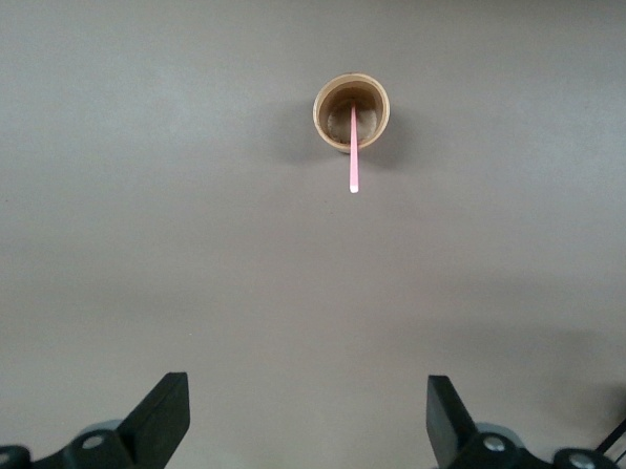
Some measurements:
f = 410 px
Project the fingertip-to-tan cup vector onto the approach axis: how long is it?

About 331 mm

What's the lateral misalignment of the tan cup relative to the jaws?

33 mm to the right

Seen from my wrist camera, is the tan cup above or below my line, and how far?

196 mm up

